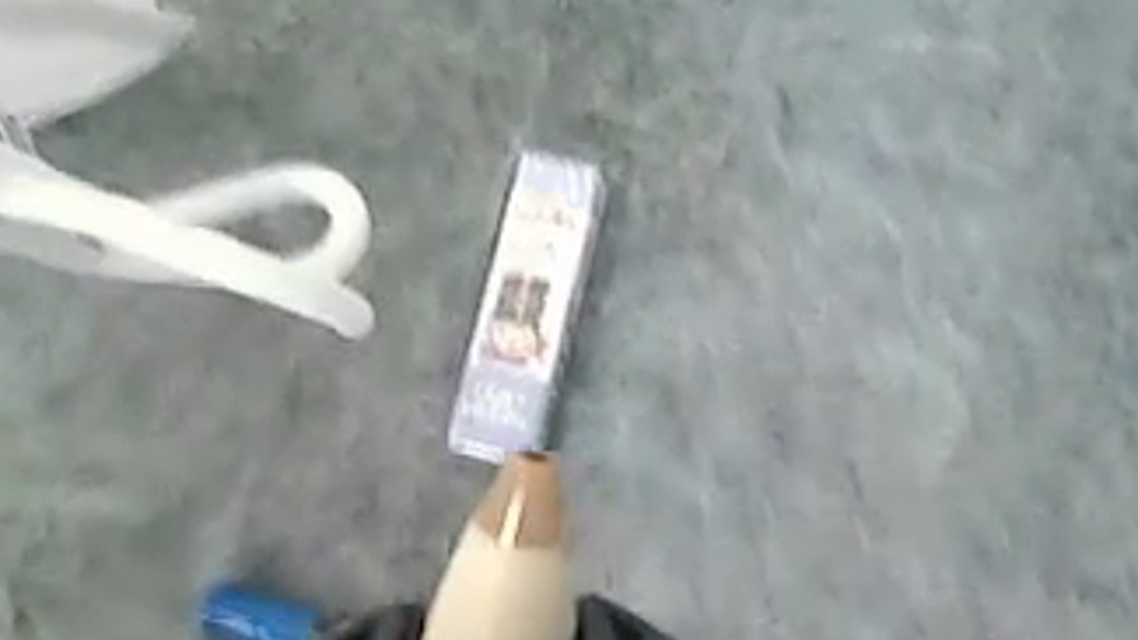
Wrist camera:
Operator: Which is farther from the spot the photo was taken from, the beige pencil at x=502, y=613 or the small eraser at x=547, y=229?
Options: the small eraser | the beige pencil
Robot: the small eraser
